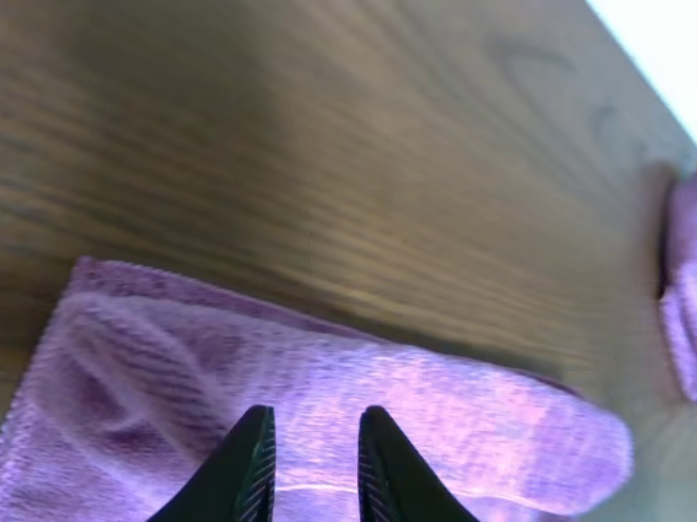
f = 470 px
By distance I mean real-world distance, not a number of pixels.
The segment joining pixel [411, 322] and pixel [417, 428] has a length of 4.6 cm.
Of pixel [164, 71] and pixel [670, 234], the shallower in depth is pixel [164, 71].
Pixel [465, 447] and pixel [317, 457] sit about 8.4 cm from each other.
The estimated depth of pixel [411, 322] from the camera is 21.7 cm.
Depth-wise, of pixel [465, 447] and pixel [317, 457], the nearer is pixel [317, 457].
The distance from the camera to pixel [417, 428] is 19.4 cm.
The z-distance from the camera to pixel [111, 351] is 12.0 cm.
